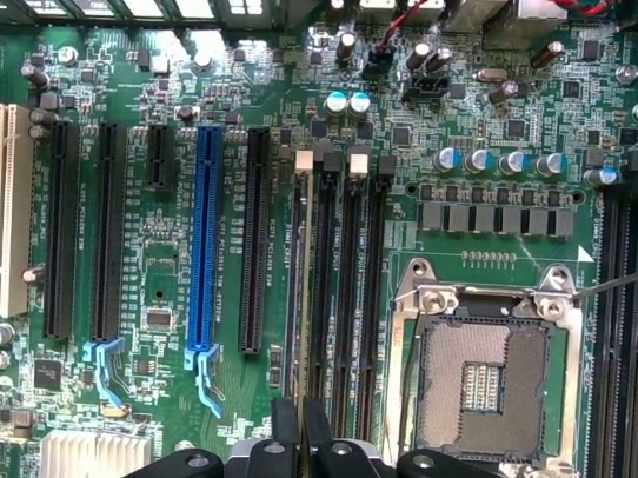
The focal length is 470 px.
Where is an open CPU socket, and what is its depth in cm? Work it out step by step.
Pixel: (484, 383)
Opposite edges: (389, 372), (577, 382)
Apparent size = √((577 − 389)² + (382 − 372)²) = 188 px
Physical size ≈ 7.6 cm
Depth = focal length × physical size ÷ apparent size = 470 × 7.6 ÷ 188 = 19.0 cm
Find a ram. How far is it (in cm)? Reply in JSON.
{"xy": [303, 289], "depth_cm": 18.3}
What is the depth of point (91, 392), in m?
0.199
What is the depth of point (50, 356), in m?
0.200
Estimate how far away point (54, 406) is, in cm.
20.0
